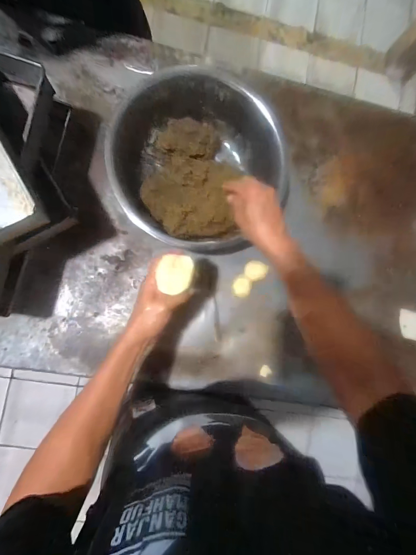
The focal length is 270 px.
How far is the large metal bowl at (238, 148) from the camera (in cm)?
58.1
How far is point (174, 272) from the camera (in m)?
0.427
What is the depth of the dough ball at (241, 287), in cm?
65.7
